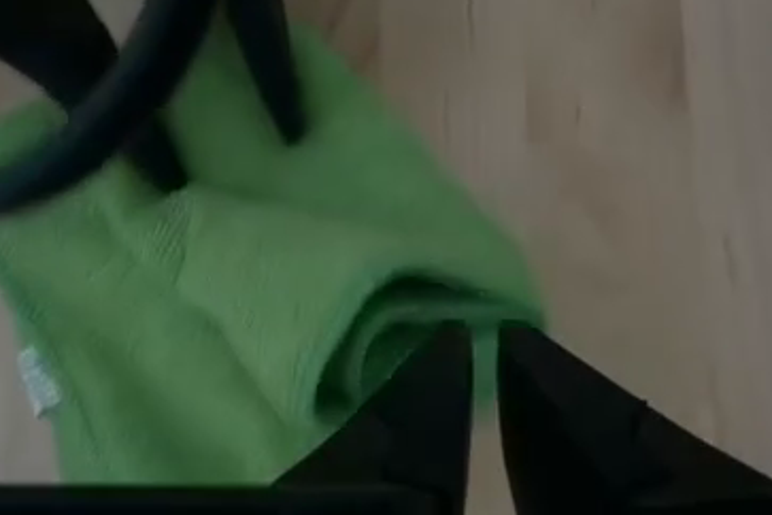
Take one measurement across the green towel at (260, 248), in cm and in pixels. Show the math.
Actual span ≈ 13.9 cm
Opposite edges: (22, 338), (446, 179)
Span in pixels = √((446 − 22)² + (338 − 179)²) = 453 px
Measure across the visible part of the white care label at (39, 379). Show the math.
Actual span ≈ 2.1 cm
Opposite edges: (28, 347), (49, 409)
Span in pixels = √((49 − 28)² + (409 − 347)²) = 65 px
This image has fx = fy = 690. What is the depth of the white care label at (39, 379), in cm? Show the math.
Depth = focal length × actual span ÷ span in pixels = 690 × 2.1 ÷ 65 = 22.3 cm
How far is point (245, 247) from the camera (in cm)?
18.0
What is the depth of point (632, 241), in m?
0.19
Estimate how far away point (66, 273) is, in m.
0.21
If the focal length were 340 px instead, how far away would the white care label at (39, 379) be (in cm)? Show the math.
Depth = focal length × actual span ÷ span in pixels = 340 × 2.1 ÷ 65 = 11.0 cm
